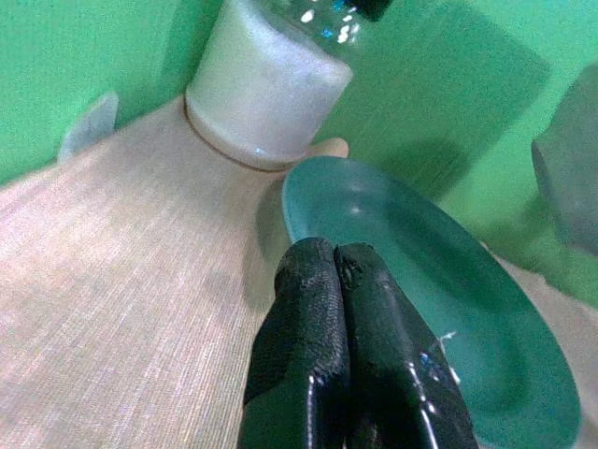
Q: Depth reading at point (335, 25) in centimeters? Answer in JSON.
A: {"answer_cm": 24.9}
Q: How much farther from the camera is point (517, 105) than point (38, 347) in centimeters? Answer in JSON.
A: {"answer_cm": 23.6}
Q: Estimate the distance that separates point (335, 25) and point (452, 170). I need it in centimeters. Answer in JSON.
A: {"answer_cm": 22.4}
